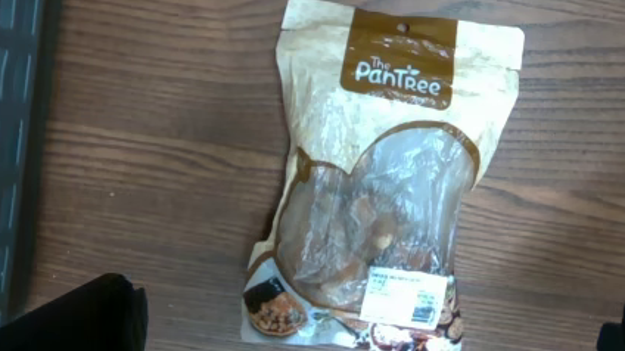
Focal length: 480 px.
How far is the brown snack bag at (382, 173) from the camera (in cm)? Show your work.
Real size ≈ 21.6 cm
Endpoints: (359, 347), (404, 17)
Apparent size = sqrt((404 - 359)^2 + (347 - 17)^2) = 333 px
Distance from the camera = focal length * real size / apparent size = 480 * 21.6 / 333 = 31.1 cm
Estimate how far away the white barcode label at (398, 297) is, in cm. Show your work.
Real size ≈ 4.8 cm
Endpoints: (365, 292), (441, 304)
Apparent size = sqrt((441 - 365)^2 + (304 - 292)^2) = 77 px
Distance from the camera = focal length * real size / apparent size = 480 * 4.8 / 77 = 29.9 cm
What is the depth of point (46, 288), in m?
0.318
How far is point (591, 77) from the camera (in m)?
0.337
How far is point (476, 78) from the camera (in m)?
0.307
